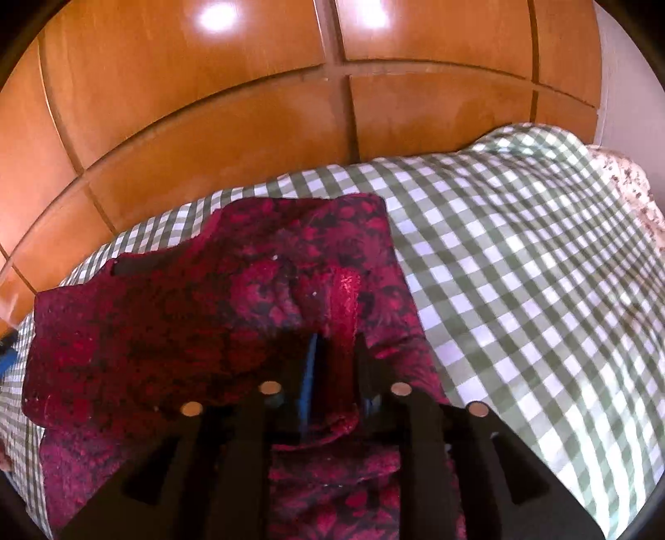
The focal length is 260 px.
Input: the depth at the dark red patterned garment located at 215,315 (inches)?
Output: It's about 5 in away.
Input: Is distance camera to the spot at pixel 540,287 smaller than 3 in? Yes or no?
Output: No
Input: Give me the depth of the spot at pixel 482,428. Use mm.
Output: 55 mm or so.
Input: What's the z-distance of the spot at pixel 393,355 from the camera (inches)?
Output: It's roughly 5 in from the lens.
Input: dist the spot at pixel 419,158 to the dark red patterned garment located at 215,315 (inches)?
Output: Approximately 12 in.
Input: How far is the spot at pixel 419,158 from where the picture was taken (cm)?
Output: I'd say 29 cm.
